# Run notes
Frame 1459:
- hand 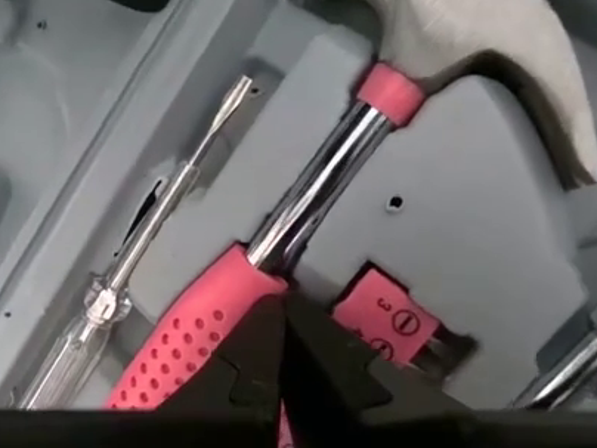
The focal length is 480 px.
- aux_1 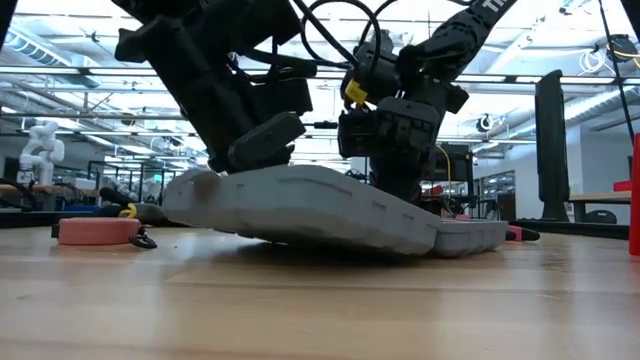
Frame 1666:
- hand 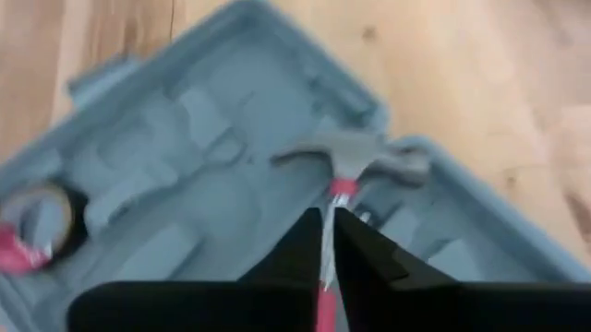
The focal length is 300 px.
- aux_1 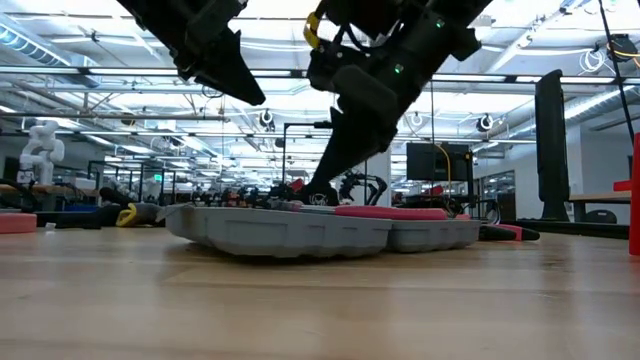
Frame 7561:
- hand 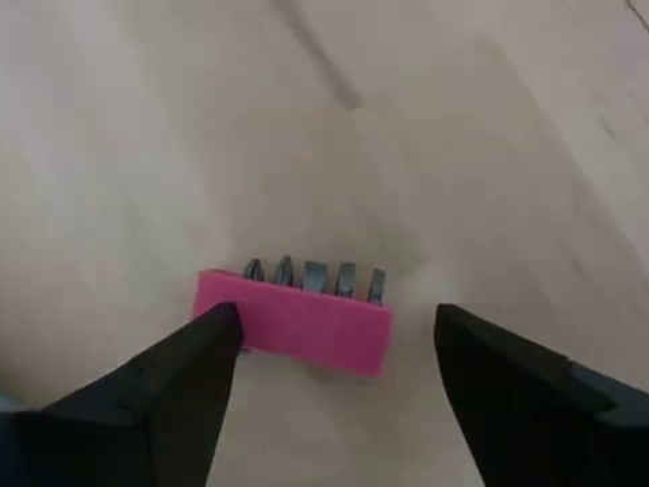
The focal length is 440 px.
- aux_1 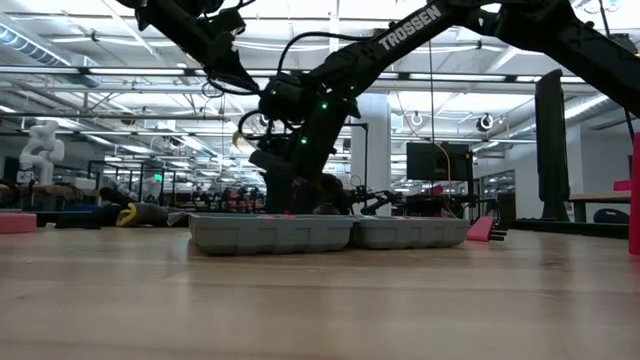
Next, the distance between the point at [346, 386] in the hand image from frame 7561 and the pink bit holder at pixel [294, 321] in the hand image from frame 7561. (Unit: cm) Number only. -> 2.4
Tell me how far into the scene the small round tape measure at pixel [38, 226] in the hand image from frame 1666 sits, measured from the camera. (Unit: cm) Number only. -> 15.6
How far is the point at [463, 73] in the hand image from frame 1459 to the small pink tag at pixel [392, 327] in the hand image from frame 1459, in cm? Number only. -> 5.2
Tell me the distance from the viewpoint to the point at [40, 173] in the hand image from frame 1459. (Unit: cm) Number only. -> 14.6
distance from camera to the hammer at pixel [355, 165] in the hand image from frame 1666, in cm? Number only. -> 14.8
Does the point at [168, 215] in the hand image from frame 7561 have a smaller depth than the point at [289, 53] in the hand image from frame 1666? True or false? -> True
